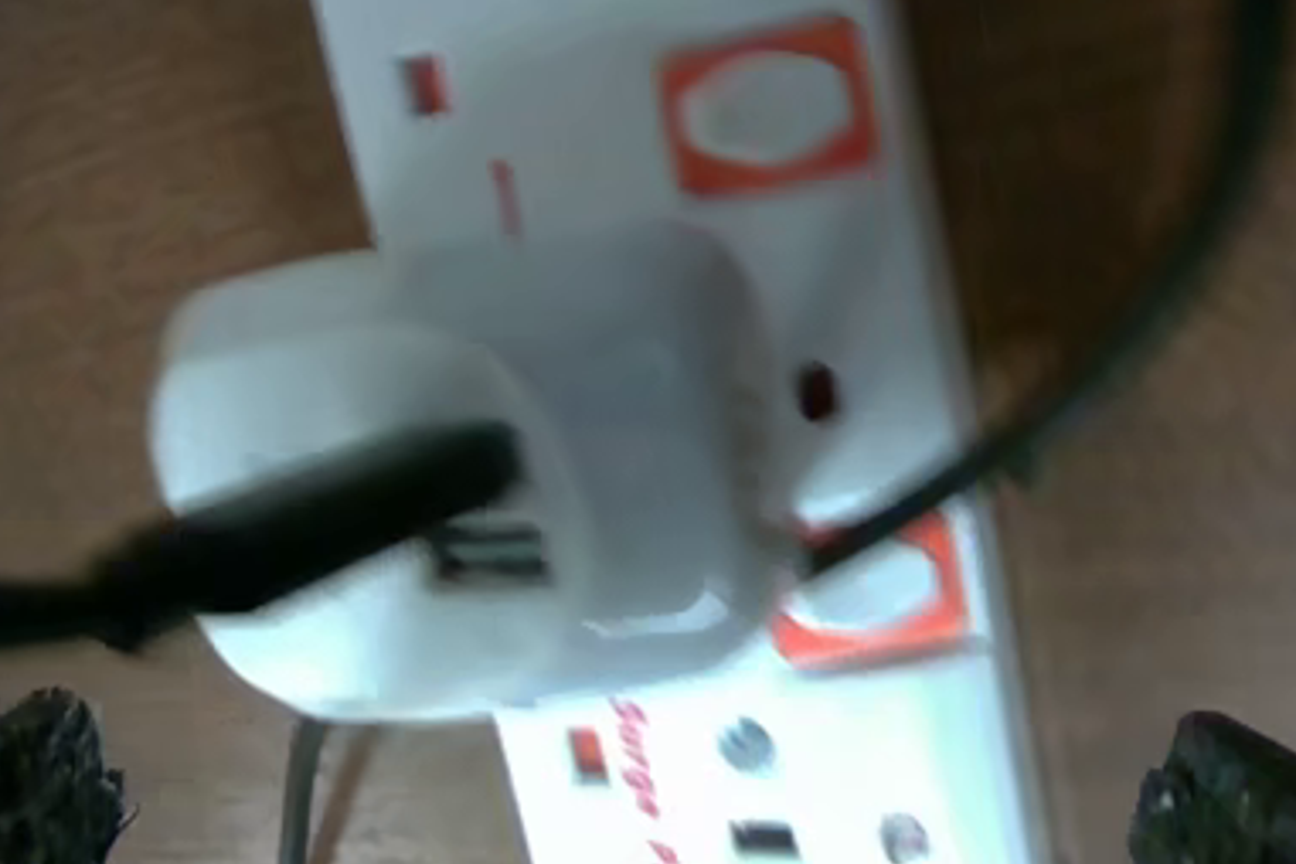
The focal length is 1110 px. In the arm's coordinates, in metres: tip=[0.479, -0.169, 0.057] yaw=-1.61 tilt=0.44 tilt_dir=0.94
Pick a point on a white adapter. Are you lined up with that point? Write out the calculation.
White adapter: pixel (634, 477)
Where the gripper would land: (673, 710)
Gap right in the picture ≈ -0.002 m
Gap up in the picture ≈ 0.024 m
Picture right, in the arm's axes = (cos(yaw), sin(yaw)) = (cos(-1.61), sin(-1.61)) = (-0.039, -0.999)
Picture up, in the arm's axes = (-sin(yaw), cos(yaw)) = (0.999, -0.039)
Move = gap right × picture right + gap up × picture up = -0.002 × (-0.039, -0.999) + 0.024 × (0.999, -0.039) = (0.024, 0.001) m
New position = tip + move = (0.479, -0.169) + (0.024, 0.001) = (0.503, -0.168) m
Distance to move = √(0.024² + 0.001²) = 0.024 m
Lined up (within 0.02 m)? 0.024 ≥ 0.02, so no
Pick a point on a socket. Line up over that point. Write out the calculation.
Socket: pixel (719, 120)
Where the gripper would land: (673, 710)
Gap right in the picture ≈ -0.005 m, ignoring height (the point only appears right of the landing spot because of the viewpoint)
Gap up in the picture ≈ 0.054 m
Picture right, in the arm's axes = (cos(yaw), sin(yaw)) = (cos(-1.61), sin(-1.61)) = (-0.039, -0.999)
Picture up, in the arm's axes = (-sin(yaw), cos(yaw)) = (0.999, -0.039)
Move = gap right × picture right + gap up × picture up = -0.005 × (-0.039, -0.999) + 0.054 × (0.999, -0.039) = (0.054, 0.003) m
New position = tip + move = (0.479, -0.169) + (0.054, 0.003) = (0.533, -0.166) m
Distance to move = √(0.054² + 0.003²) = 0.054 m
Lined up to begin with (within 0.02 m)? 0.054 ≥ 0.02, so no
